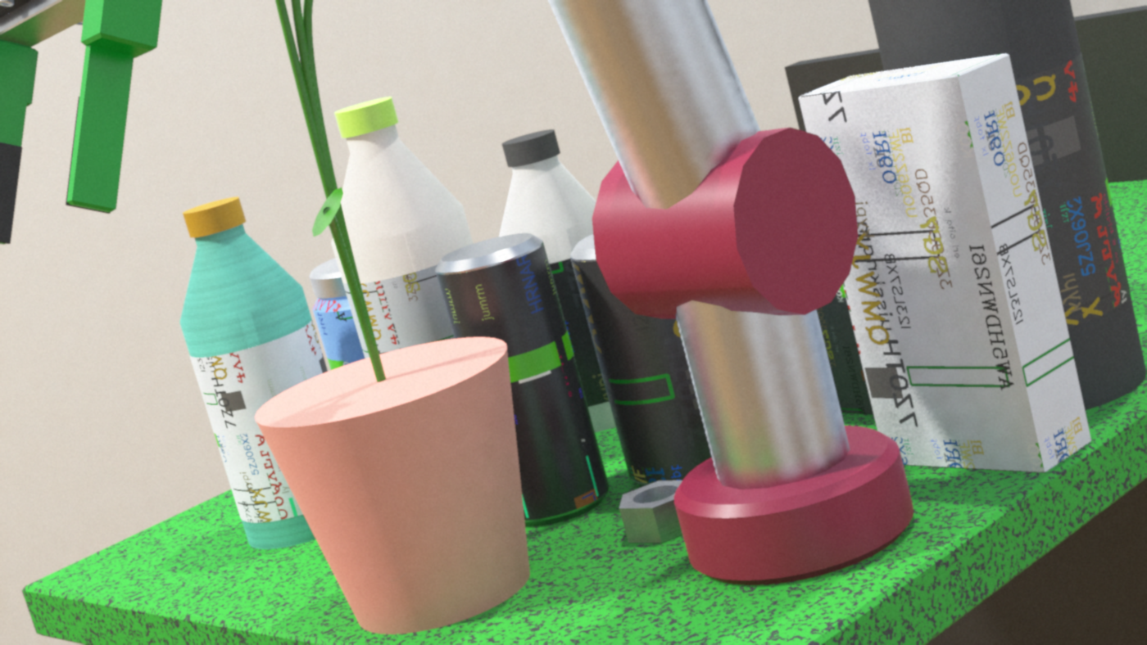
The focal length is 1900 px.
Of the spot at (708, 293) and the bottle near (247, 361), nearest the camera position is the spot at (708, 293).
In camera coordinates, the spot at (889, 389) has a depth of 85 cm.
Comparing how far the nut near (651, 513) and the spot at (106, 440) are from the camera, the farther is the spot at (106, 440).
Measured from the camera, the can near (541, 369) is 89 cm away.
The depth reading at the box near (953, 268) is 80 cm.
